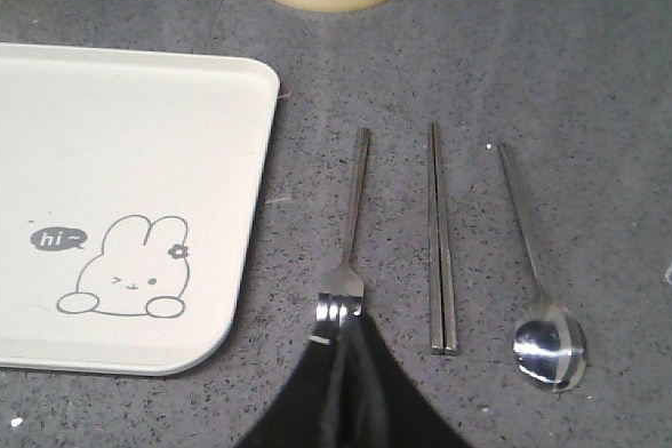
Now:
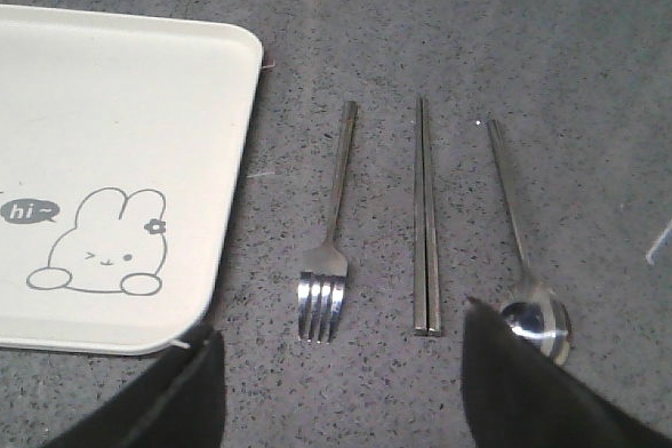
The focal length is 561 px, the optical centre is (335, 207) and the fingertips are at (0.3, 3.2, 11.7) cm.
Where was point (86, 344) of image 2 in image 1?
[113, 365]
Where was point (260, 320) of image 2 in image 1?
[279, 341]
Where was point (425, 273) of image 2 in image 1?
[440, 293]
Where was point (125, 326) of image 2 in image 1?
[150, 347]
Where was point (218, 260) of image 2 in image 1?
[239, 282]
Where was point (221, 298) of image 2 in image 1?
[242, 320]
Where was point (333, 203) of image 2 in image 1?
[349, 226]
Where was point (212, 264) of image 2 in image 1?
[233, 287]
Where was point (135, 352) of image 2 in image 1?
[160, 373]
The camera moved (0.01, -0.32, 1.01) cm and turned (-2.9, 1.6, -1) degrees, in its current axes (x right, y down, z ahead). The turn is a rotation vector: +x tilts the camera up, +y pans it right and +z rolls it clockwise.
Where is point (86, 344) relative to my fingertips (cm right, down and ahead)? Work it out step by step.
Match in image 1: (113, 365)
Lens distortion: small
Corrected for the turn = (113, 365) rotated by (2.9, -1.6, 1) degrees = (95, 332)
Disparity in y = 332 - 344 = -12 px
Pixels from centre = 332 - 207 = 125 px
Depth = (focal length * move down - pixels from centre * move ahead) / disparity = (561 * (-0.32) - 125 * 1.01) / (-12) = (-179.52 - 126.25) / (-12) = -305.77 / (-12) = 25.5 cm
Right of the camera = (x - centre x) * depth / focal length = (86 - 335) * 25.5 / 561 = -11.3 cm
Down from the camera = (y - centre y) * depth / focal length = (344 - 207) * 25.5 / 561 = 6.2 cm
From the fingertips = (right, down, depth) - fingertips = (-11.3, 6.2, 25.5) - (0.3, 3.2, 11.7) = (-11.6, 3.0, 13.8) cm
If I closed now, would that point be between the fingertips? no
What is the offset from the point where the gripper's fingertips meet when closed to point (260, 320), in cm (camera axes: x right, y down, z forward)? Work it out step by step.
Match in image 1: (279, 341)
Lens distortion: small
Corrected for the turn = (279, 341) rotated by (2.9, -1.6, 1) degrees = (262, 311)
Disparity in y = 311 - 320 = -9 px, too small to triangulate
Depth: about 28.7 cm
Right of the camera = (x - centre x) * depth / focal length = (260 - 335) * 28.7 / 561 = -3.8 cm
Down from the camera = (y - centre y) * depth / focal length = (320 - 207) * 28.7 / 561 = 5.8 cm
From the fingertips = (right, down, depth) - fingertips = (-3.8, 5.8, 28.7) - (0.3, 3.2, 11.7) = (-4.1, 2.6, 17.0) cm
If I closed now, would that point be between the fingertips? no
